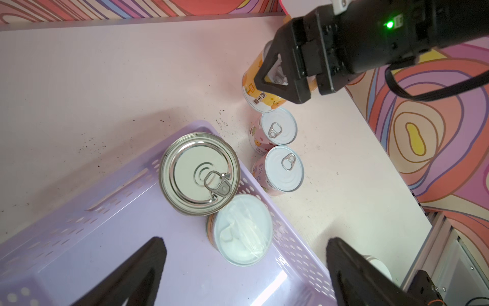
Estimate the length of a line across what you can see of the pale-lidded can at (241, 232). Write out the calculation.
Actual size ≈ 7.4 cm
Edges: (218, 251), (268, 211)
Apparent size = √((268 - 218)² + (251 - 211)²) = 64 px
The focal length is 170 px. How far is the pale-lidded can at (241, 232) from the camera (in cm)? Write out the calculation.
Depth = focal length · actual size / apparent size = 170 · 7.4 / 64 = 19.7 cm
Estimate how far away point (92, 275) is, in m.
0.208
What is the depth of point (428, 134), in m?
0.456
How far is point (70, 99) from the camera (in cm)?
26.1
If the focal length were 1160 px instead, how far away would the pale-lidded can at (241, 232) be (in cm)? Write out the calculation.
Depth = focal length · actual size / apparent size = 1160 · 7.4 / 64 = 134.1 cm
